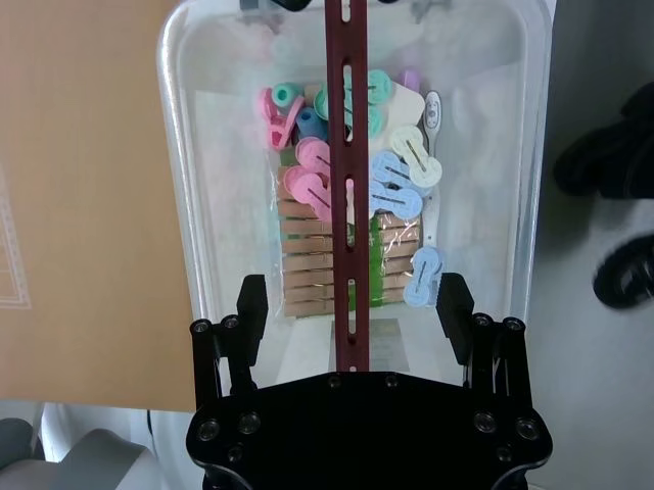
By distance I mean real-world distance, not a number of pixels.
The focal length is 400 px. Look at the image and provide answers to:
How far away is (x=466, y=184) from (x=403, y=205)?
58 mm

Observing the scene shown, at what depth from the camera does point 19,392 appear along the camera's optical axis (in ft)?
1.70

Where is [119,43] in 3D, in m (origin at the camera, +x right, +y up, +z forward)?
(-0.198, 0.194, 0.381)

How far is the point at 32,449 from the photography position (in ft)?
1.95

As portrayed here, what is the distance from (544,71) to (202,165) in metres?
0.18

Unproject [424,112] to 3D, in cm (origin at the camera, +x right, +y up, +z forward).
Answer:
(8.1, 10.8, 32.5)

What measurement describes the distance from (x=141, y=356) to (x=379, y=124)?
0.39 m

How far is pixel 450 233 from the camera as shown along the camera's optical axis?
1.156 feet

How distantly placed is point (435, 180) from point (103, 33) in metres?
0.34

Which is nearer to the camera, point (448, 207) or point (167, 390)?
point (448, 207)

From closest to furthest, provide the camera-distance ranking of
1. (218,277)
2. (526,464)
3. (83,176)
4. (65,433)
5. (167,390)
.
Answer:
(526,464) < (218,277) < (83,176) < (167,390) < (65,433)

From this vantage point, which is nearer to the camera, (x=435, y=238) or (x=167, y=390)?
(x=435, y=238)

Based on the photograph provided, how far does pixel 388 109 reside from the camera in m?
0.31

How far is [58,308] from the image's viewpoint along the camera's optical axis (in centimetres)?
47.4

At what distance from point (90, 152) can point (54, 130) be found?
42 mm

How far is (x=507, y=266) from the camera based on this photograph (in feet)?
0.73

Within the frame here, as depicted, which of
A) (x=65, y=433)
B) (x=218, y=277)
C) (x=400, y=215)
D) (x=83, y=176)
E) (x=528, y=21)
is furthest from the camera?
(x=65, y=433)

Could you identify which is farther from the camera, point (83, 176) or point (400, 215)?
point (83, 176)

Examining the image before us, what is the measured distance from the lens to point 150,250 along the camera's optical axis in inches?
17.36

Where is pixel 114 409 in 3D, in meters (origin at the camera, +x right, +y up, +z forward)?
(-0.355, -0.278, 0.672)

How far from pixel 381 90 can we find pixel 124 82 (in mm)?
259

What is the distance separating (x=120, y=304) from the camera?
46.4 centimetres

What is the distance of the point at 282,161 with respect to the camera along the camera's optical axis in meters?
0.35
